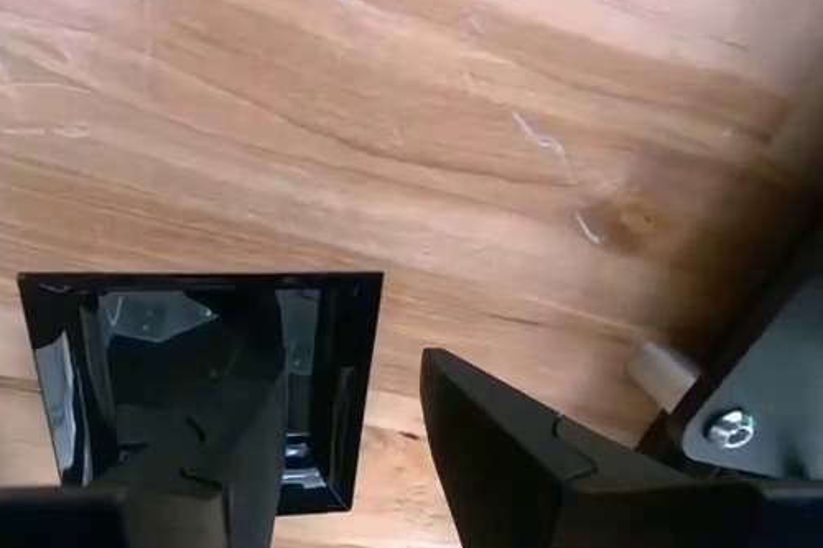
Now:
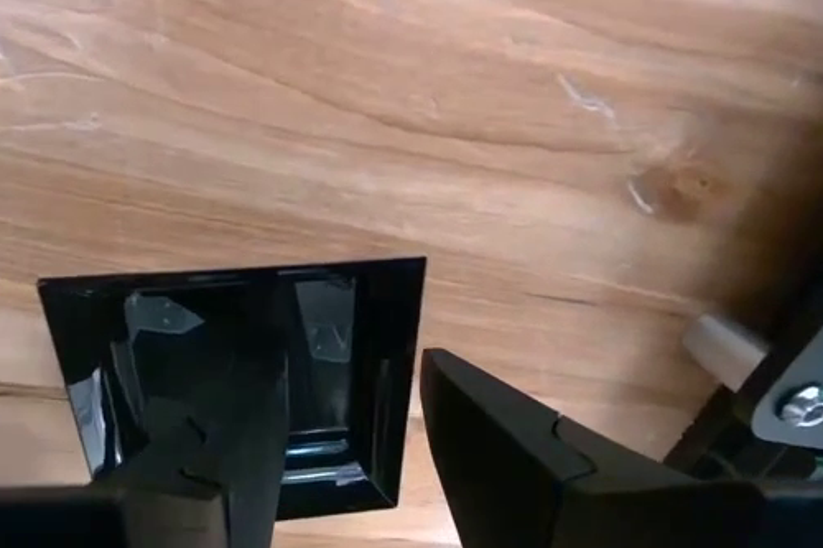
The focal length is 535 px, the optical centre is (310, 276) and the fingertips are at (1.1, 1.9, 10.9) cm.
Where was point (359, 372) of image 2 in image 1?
[319, 379]
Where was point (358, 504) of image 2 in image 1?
[320, 506]
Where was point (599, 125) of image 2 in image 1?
[551, 160]
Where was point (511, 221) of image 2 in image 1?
[468, 243]
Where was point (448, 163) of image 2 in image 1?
[411, 187]
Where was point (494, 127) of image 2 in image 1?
[454, 156]
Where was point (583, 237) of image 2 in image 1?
[535, 263]
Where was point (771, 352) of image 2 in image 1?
[700, 378]
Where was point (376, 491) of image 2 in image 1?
[333, 496]
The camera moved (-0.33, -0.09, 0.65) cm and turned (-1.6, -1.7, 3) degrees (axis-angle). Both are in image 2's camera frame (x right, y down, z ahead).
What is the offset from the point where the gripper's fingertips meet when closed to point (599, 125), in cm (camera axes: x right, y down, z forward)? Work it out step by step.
Match in image 1: (551, 160)
Lens distortion: small
With the camera's turn undone = (551, 160) rotated by (1.6, 1.7, -3) degrees = (565, 129)
Parallax in x = 565 - 599 = -34 px
Pixels from centre = 565 - 310 = 255 px
Depth = (focal length * move right - pixels from centre * move ahead) / parallax = (535 * (-0.33) - 255 * 0.65) / (-34) = (-176.55 - 165.75) / (-34) = -342.3 / (-34) = 10.1 cm
Right of the camera = (x - centre x) * depth / focal length = (599 - 310) * 10.1 / 535 = 5.5 cm
Down from the camera = (y - centre y) * depth / focal length = (125 - 276) * 10.1 / 535 = -2.9 cm
Offset = (right, down, depth) - fingertips = (5.5, -2.9, 10.1) - (1.1, 1.9, 10.9) = (4.4, -4.8, -0.8) cm
Between the fingers? no
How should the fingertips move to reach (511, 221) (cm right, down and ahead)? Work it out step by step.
Match in image 1: (468, 243)
Lens distortion: small
With the camera's turn undone = (468, 243) rotated by (1.6, 1.7, -3) degrees = (483, 219)
Parallax in x = 483 - 511 = -28 px
Pixels from centre = 483 - 310 = 173 px
Depth = (focal length * move right - pixels from centre * move ahead) / parallax = (535 * (-0.33) - 173 * 0.65) / (-28) = (-176.55 - 112.45) / (-28) = -289 / (-28) = 10.3 cm
Right of the camera = (x - centre x) * depth / focal length = (511 - 310) * 10.3 / 535 = 3.9 cm
Down from the camera = (y - centre y) * depth / focal length = (221 - 276) * 10.3 / 535 = -1.1 cm
Offset = (right, down, depth) - fingertips = (3.9, -1.1, 10.3) - (1.1, 1.9, 10.9) = (2.8, -3.0, -0.6) cm
Between the fingers? no
